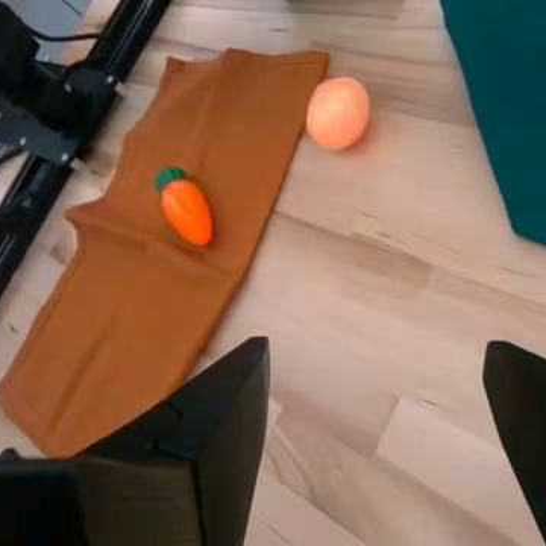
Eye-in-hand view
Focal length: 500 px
Compared with the jaws, the orange cloth at 128,317 is off to the left.
The orange cloth at 128,317 appears at a camera distance of 46.7 cm.
